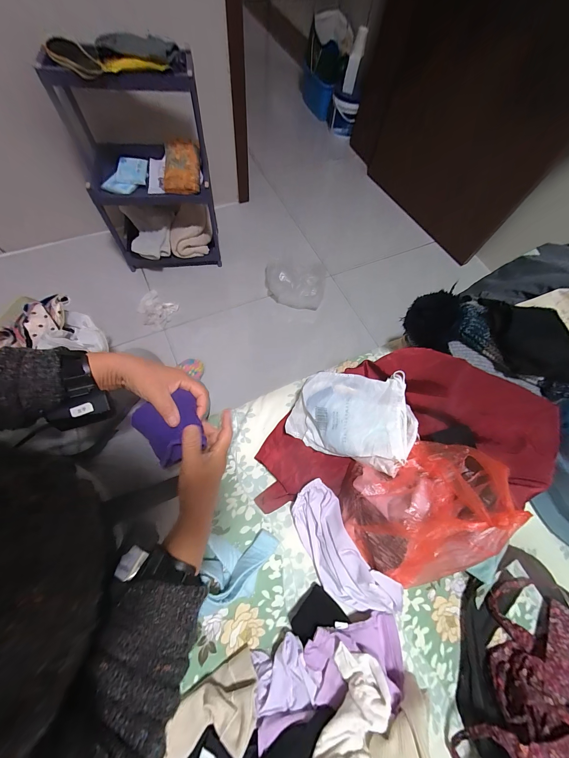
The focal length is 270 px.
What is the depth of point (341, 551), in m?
0.418
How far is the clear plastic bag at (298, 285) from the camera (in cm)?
116.8
